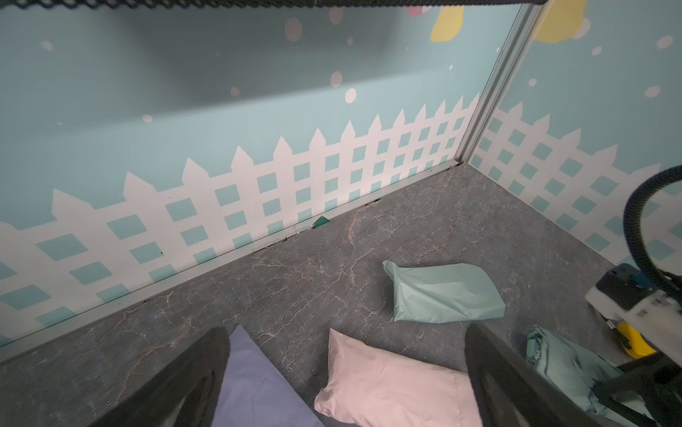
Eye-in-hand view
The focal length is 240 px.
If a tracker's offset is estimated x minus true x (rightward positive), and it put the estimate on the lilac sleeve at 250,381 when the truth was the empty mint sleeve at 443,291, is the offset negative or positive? negative
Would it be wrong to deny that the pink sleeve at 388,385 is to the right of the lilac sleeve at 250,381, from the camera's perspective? yes
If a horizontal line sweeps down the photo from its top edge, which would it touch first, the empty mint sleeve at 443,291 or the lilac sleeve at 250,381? the empty mint sleeve
